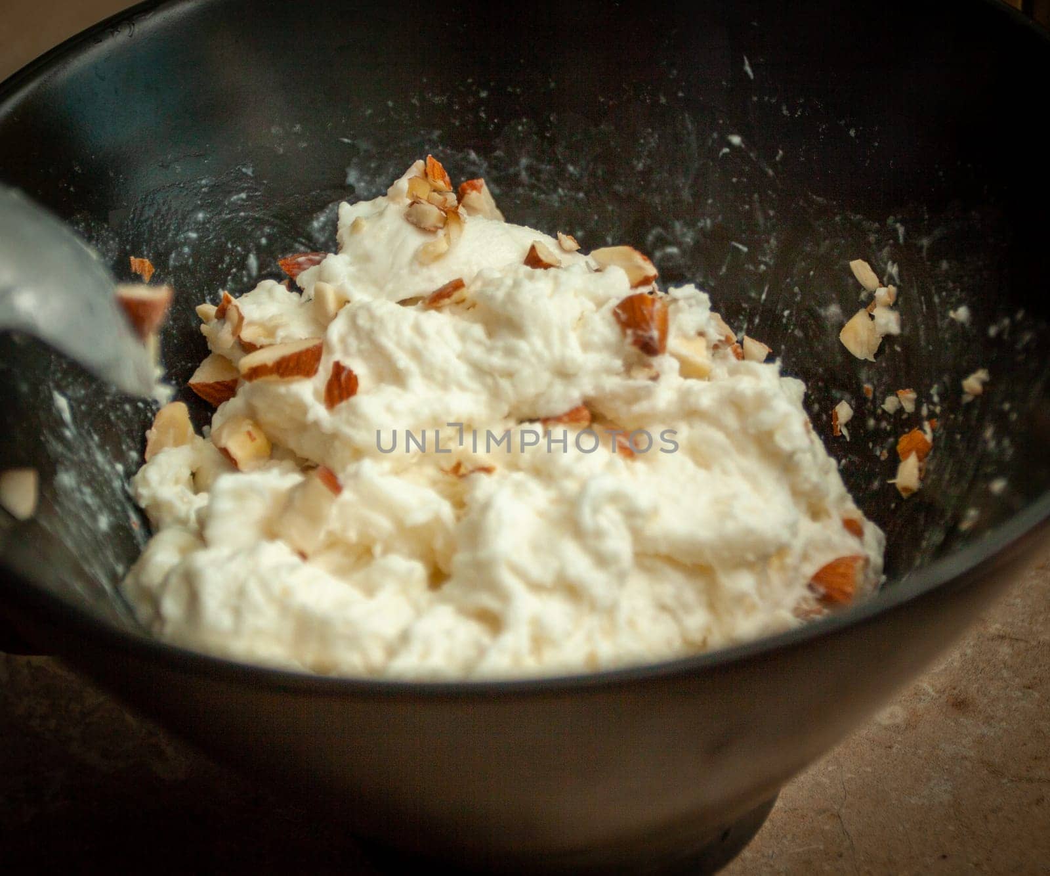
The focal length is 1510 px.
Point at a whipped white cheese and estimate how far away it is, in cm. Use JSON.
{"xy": [475, 499], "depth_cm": 24.0}
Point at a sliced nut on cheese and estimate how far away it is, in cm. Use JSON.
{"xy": [307, 511], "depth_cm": 24.1}
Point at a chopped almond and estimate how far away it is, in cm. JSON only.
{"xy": [283, 360], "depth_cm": 25.8}
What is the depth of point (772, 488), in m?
0.251
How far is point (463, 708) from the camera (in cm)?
18.3
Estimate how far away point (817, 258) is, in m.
0.295
